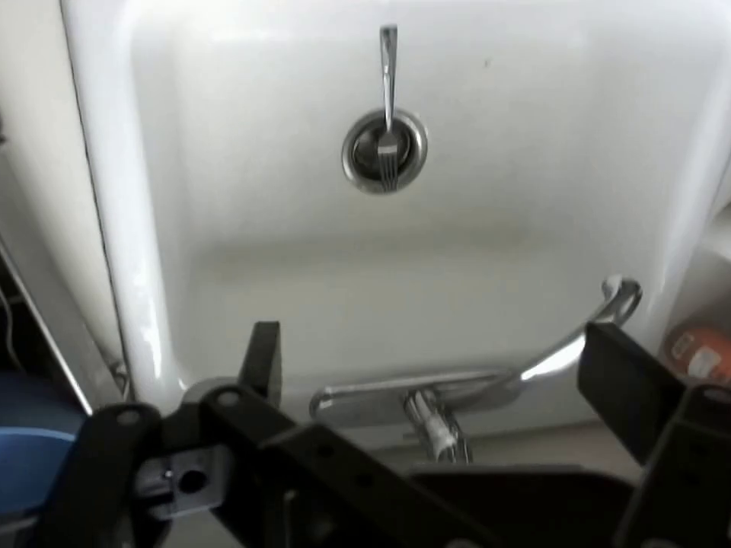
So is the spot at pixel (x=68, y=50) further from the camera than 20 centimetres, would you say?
yes
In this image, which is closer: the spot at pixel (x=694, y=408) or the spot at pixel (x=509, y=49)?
the spot at pixel (x=694, y=408)
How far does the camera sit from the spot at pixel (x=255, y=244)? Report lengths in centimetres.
72.9 centimetres
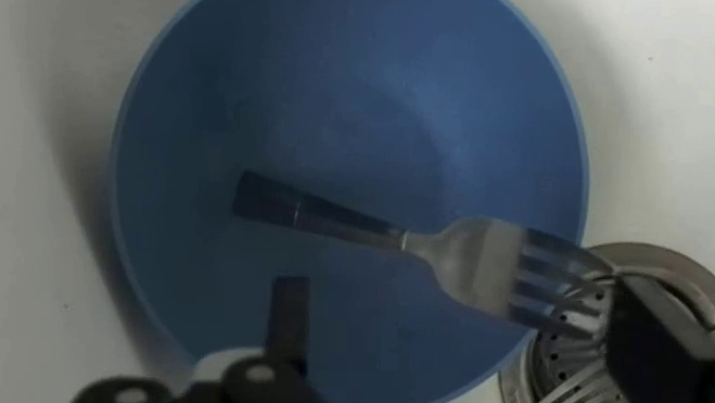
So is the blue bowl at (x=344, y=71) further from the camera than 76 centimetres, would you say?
no
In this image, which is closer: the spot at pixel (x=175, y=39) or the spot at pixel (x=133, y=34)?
the spot at pixel (x=175, y=39)
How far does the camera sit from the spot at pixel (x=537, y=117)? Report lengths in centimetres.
32.1 centimetres
